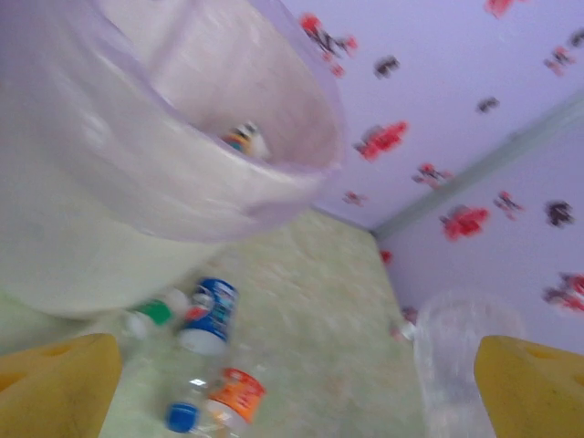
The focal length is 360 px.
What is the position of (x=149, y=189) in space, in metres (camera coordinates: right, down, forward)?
(-0.085, -0.017, 0.213)

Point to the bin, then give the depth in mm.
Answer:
(137, 210), 228 mm

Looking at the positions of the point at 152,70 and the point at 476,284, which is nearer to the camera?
the point at 152,70

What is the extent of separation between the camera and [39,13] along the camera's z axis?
0.536 ft

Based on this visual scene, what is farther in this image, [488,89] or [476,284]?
[476,284]

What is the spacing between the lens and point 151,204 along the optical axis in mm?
222

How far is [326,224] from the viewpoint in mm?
853

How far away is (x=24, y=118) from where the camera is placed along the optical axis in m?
0.203

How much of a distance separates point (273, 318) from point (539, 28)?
2.192 ft

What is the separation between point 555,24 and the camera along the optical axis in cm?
61.0

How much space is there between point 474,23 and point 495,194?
42.2 cm

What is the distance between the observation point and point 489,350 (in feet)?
0.288

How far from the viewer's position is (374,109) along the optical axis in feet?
2.257

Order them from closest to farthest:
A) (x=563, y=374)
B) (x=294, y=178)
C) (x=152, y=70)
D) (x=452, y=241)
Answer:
(x=563, y=374), (x=294, y=178), (x=152, y=70), (x=452, y=241)

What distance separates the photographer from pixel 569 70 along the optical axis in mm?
700

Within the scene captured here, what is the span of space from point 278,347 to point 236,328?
3.12 inches

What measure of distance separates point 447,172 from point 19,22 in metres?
0.891

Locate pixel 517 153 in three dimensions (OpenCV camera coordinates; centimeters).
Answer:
(52.8, -15.2, 83.1)
